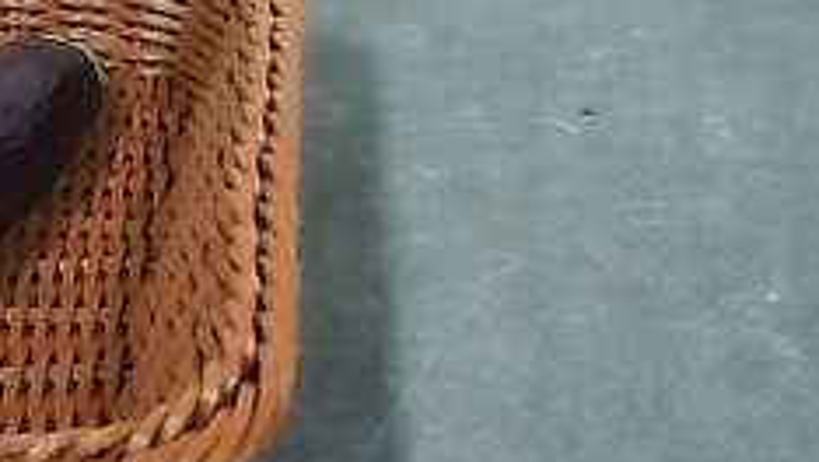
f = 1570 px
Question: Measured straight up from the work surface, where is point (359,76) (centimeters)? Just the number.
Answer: 0.0

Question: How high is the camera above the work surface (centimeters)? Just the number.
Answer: 21.3

